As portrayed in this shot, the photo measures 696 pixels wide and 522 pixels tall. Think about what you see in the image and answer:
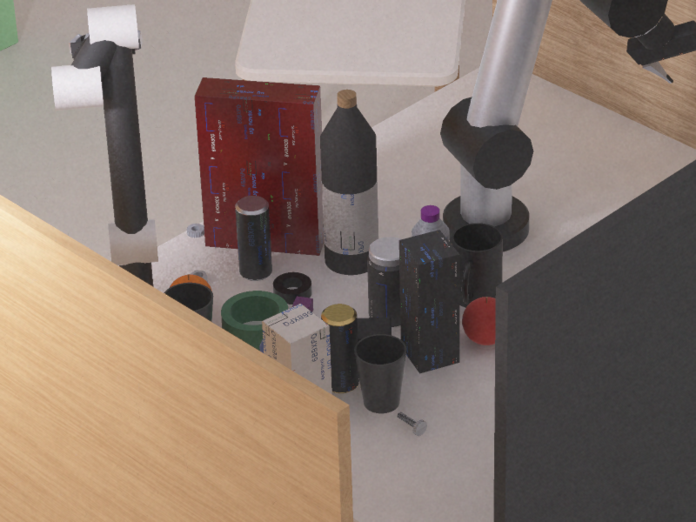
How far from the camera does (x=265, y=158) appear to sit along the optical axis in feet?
12.764

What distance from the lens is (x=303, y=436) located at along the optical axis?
2.879 m

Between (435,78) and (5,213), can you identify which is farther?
(435,78)

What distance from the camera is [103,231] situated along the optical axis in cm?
519.3

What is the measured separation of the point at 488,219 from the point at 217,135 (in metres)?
0.459

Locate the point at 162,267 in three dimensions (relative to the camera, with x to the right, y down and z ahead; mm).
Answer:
(-299, 11, 3967)

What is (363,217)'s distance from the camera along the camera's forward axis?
3877mm

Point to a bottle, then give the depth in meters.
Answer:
[349, 187], 3.839 meters

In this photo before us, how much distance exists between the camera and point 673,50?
3970 millimetres

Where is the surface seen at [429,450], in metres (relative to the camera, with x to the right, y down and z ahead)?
(0.118, 0.275, 3.572)

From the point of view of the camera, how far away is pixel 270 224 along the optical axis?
3.962 meters

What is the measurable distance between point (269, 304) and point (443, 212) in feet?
1.226

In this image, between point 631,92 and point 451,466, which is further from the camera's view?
point 631,92

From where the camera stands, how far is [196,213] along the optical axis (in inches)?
206.32

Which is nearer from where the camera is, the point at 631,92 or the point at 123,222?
the point at 123,222

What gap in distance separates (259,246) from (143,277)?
0.223 meters

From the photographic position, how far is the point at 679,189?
3155mm

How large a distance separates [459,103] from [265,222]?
0.368 m
